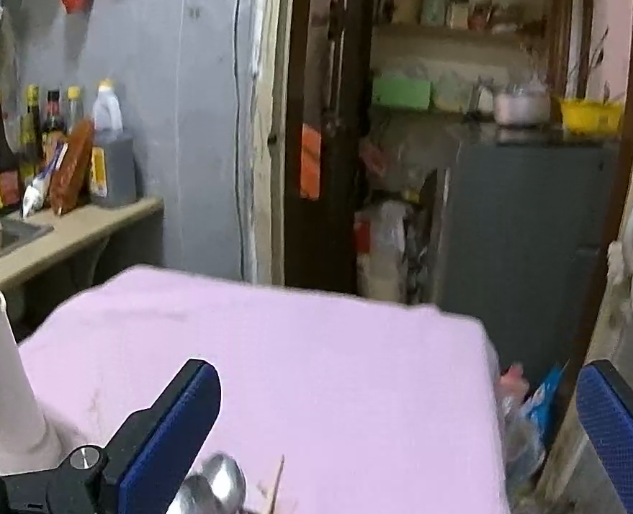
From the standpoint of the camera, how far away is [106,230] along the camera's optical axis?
0.74 metres

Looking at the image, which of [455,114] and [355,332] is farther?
[455,114]

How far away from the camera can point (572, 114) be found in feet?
3.40

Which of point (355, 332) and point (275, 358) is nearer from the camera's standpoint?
point (275, 358)

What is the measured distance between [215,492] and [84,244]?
56.9cm

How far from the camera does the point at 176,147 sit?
84.2 cm

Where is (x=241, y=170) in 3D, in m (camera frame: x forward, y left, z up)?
(0.822, 0.144, 0.160)

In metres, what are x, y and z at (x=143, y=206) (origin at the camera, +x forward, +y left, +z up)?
(0.847, 0.353, 0.098)

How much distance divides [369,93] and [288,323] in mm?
1496

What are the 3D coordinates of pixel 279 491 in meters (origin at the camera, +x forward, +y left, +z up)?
(0.270, 0.031, -0.157)

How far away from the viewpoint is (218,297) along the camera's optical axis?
1.616 ft

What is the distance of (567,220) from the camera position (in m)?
1.01

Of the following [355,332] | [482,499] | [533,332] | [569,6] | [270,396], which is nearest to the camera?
[482,499]

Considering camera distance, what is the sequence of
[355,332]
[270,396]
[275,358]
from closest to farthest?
[270,396]
[275,358]
[355,332]

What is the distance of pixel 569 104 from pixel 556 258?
0.44 meters

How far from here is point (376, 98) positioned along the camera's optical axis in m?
1.78

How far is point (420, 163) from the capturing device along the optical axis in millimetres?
1911

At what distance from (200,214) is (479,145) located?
0.67 m

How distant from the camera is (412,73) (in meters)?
1.86

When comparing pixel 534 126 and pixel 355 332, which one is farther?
pixel 534 126

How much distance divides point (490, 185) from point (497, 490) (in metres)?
0.89

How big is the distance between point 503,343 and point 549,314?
15.9 centimetres

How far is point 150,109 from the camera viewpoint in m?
0.83
